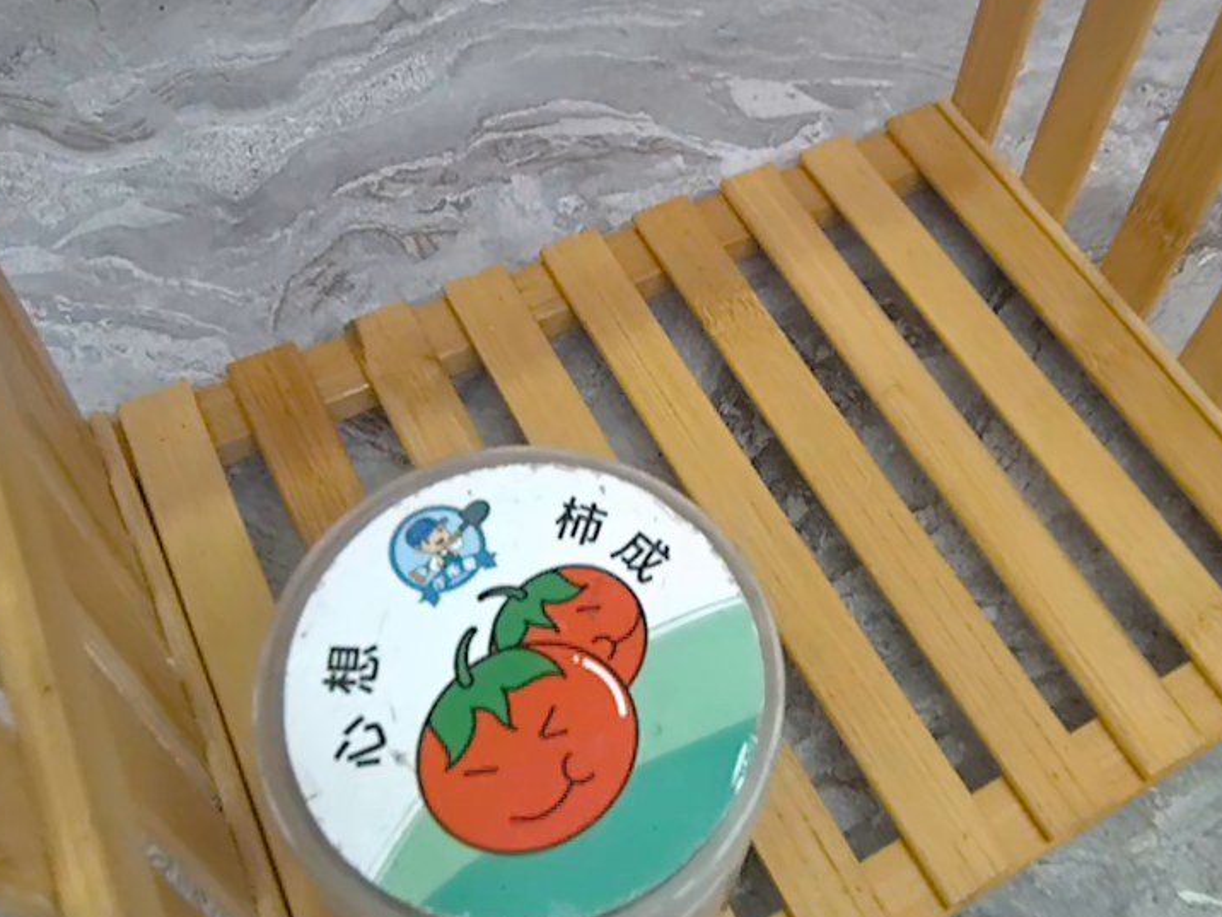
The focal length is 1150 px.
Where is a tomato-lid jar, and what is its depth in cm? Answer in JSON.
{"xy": [521, 685], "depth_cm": 17.8}
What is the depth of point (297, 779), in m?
0.168
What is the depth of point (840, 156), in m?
0.362
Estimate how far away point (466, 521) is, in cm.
19.1
